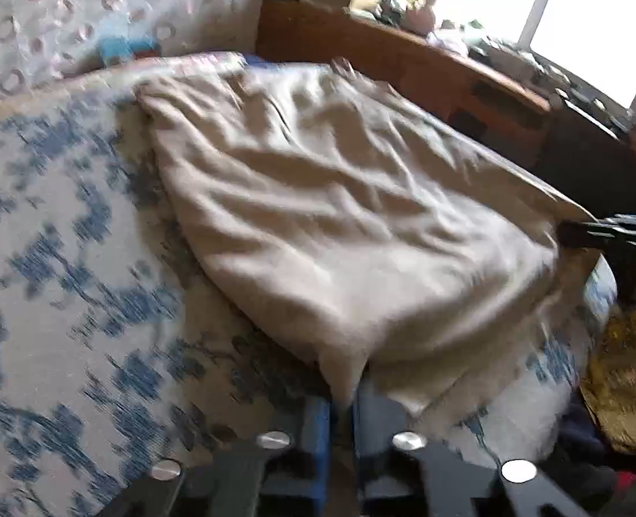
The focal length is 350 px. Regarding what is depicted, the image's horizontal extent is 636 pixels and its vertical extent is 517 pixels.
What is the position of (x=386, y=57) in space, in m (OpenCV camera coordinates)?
(0.284, -0.900, 1.383)

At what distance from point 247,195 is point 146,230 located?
0.06 metres

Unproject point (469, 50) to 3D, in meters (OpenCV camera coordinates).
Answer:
(0.671, -0.981, 1.331)

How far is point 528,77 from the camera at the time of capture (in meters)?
1.20

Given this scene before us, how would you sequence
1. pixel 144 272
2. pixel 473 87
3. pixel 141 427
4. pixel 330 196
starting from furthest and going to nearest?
pixel 473 87 → pixel 330 196 → pixel 144 272 → pixel 141 427

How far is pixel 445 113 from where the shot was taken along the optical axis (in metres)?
1.29

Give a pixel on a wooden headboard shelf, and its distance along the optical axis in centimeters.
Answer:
(407, 54), 130.3 centimeters

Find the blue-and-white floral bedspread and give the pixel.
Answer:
(24, 267)

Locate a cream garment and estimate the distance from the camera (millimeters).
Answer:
(328, 222), 176 millimeters

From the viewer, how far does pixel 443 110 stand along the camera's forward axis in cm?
129.6

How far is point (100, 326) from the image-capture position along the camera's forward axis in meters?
0.14

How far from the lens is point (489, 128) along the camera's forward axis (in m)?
1.18

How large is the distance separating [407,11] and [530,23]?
61.4cm

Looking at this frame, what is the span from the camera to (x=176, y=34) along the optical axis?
1588 mm

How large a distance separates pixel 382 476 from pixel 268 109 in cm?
27.7

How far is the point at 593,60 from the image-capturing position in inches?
40.52

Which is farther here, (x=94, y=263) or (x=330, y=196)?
(x=330, y=196)

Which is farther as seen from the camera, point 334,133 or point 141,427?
point 334,133

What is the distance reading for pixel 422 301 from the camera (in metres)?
0.13

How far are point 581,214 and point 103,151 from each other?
363 mm
